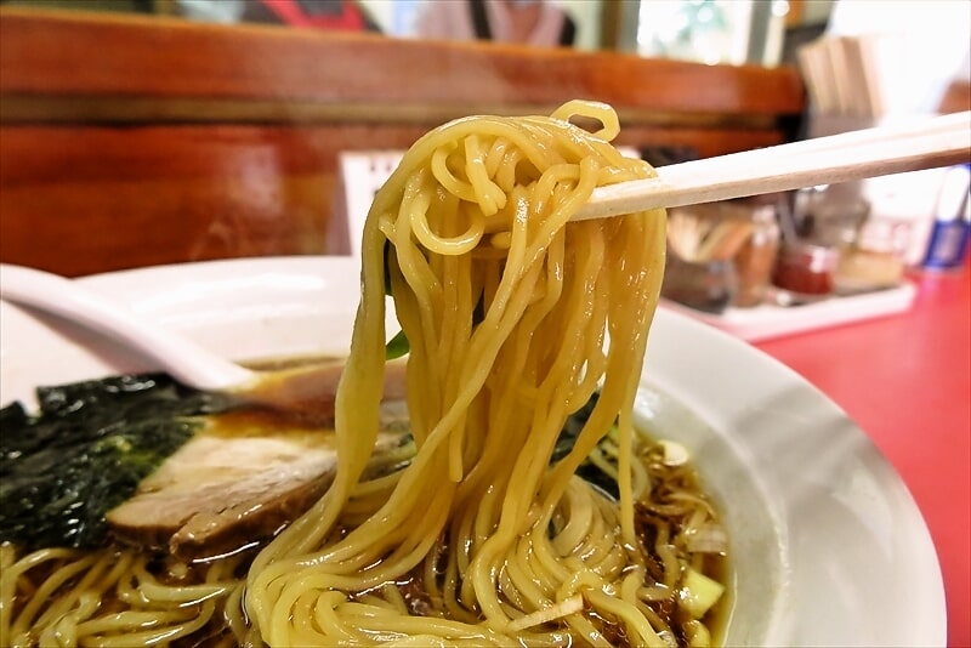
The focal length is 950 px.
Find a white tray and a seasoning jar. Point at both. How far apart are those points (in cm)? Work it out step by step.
White tray: pixel (802, 313), depth ≈ 56.3 cm
Seasoning jar: pixel (756, 256), depth ≈ 58.6 cm
Offset across the image ≈ 4.1 cm
Depth offset = 58.6 - 56.3 = 2.3 cm
Straight-line distance = sqrt(offset across the image^2 + depth offset^2) = sqrt(4.1^2 + 2.3^2) = 4.7 cm
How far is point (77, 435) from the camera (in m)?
0.44
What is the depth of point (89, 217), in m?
0.58
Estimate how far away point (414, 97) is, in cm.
64.9
